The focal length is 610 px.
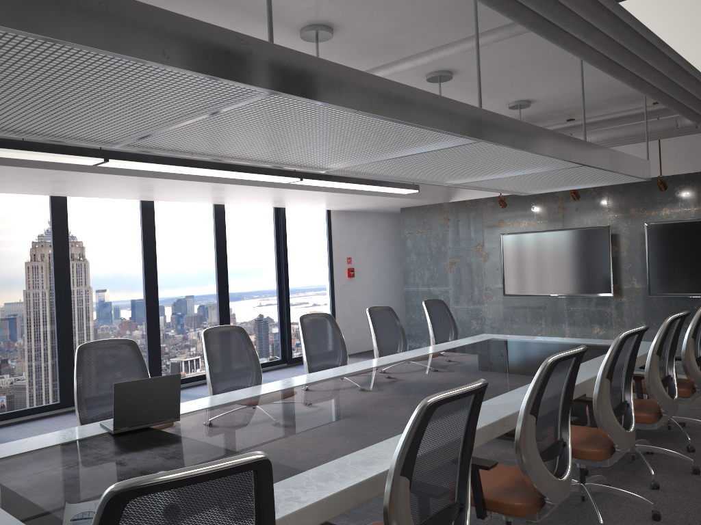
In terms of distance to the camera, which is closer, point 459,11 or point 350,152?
point 350,152

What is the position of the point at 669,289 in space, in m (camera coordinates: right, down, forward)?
(4.02, 0.34, 7.63)

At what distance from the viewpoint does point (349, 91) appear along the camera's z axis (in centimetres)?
273

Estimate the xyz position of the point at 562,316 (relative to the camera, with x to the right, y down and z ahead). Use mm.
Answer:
(3037, 770, 8703)

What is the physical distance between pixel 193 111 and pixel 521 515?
2.37m

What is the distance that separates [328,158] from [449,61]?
1.98 meters

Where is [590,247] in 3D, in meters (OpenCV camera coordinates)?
(3.27, -0.20, 8.28)

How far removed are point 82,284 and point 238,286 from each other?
2.35 m

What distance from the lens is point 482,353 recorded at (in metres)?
5.44

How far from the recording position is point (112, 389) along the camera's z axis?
3.95 meters

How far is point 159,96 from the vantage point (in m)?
2.46

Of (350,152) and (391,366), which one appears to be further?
(391,366)

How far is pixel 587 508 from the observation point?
3.80 metres

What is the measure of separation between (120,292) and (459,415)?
641 cm

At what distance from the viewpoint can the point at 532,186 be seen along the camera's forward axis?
6.32m

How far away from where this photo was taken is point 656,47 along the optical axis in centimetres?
374

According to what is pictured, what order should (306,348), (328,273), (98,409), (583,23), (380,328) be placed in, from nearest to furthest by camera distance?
(583,23)
(98,409)
(306,348)
(380,328)
(328,273)

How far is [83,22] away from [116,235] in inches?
248

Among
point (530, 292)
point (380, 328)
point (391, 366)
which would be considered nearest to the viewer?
point (391, 366)

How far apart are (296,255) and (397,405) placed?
6516 millimetres

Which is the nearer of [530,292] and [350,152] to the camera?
[350,152]

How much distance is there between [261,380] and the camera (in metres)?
4.74

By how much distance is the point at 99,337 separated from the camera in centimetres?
753
